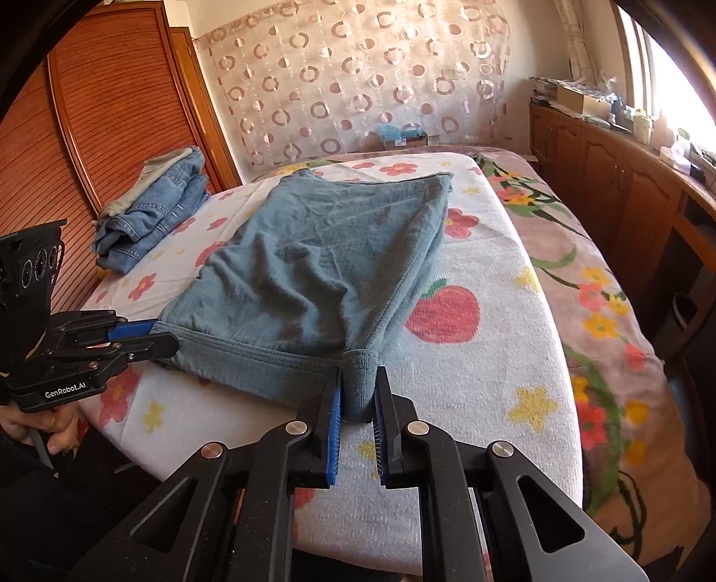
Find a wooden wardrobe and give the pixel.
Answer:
[90,112]

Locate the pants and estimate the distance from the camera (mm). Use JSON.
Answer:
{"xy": [322, 260], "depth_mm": 216}

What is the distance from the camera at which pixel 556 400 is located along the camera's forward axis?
4.39 inches

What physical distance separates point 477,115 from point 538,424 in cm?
213.1

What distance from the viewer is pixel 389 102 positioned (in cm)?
159.7

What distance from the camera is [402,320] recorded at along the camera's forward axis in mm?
170

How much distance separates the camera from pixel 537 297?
0.160 m

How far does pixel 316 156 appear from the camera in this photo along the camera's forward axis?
6.522ft

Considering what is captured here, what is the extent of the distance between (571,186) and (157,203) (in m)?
1.851

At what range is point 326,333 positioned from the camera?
0.166m

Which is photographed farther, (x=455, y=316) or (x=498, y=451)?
(x=455, y=316)

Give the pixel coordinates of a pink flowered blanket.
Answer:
(595, 287)

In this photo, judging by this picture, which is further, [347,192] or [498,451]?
[347,192]

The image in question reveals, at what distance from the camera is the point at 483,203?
25.6 cm

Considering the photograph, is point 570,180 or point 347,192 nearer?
point 347,192

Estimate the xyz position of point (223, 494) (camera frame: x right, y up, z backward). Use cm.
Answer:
(-3.5, -5.0, -5.5)

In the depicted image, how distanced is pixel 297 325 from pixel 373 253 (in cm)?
8.2

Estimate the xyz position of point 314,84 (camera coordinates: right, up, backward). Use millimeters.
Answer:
(-305, 1635, -1538)

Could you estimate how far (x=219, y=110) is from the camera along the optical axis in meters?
1.694

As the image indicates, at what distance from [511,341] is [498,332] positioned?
0.010m
